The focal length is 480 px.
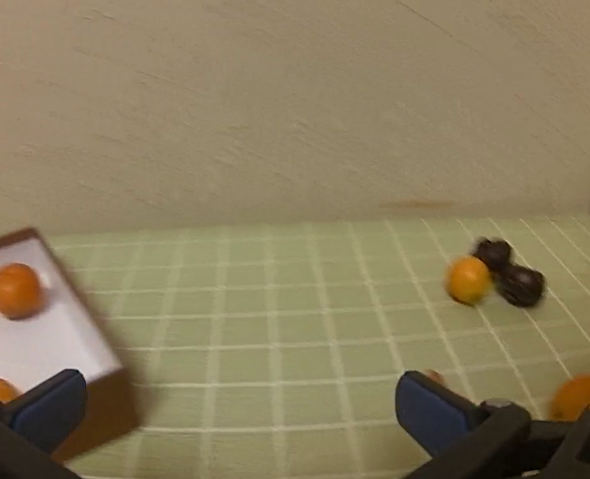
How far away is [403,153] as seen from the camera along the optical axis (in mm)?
455

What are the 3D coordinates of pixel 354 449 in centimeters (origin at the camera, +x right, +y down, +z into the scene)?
(3.1, 10.4, 22.1)

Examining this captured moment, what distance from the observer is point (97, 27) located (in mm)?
372

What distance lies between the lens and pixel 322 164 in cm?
45.3

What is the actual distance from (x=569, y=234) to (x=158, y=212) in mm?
419

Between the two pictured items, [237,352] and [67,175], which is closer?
[237,352]

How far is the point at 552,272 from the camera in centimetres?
37.2

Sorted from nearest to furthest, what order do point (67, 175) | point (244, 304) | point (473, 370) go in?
point (473, 370), point (244, 304), point (67, 175)

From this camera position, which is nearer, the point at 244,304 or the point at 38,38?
the point at 244,304

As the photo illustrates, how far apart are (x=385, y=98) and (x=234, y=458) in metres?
0.341

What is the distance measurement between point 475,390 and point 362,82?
11.31 inches

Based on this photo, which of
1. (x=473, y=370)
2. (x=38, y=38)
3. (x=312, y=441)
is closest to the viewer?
(x=312, y=441)

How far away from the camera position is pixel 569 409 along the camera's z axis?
0.697 feet

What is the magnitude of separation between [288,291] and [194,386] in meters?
0.114

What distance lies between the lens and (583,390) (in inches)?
8.46

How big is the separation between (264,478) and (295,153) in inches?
12.17

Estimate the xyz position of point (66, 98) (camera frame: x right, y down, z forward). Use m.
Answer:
(-0.209, -0.134, 0.396)

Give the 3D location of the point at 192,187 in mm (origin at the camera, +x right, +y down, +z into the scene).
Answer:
(-97, -51, 449)

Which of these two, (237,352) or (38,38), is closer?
(237,352)

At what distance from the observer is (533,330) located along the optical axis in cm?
30.4

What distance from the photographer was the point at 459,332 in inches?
12.04

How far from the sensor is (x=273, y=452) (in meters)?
0.219

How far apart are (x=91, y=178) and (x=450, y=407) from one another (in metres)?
0.414
